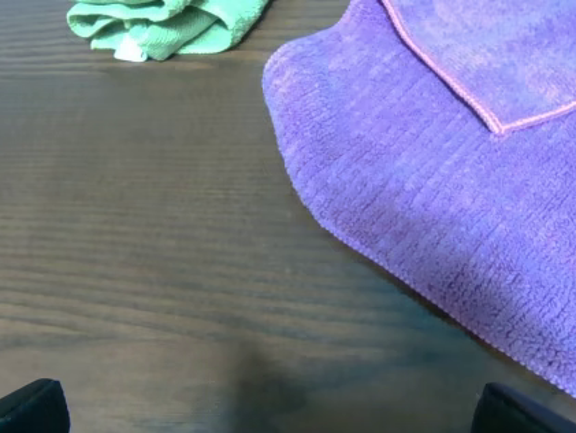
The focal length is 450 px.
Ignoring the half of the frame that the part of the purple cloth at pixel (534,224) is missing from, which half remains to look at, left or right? right
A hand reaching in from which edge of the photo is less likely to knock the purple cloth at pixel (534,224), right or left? left
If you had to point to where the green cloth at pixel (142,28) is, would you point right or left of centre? left
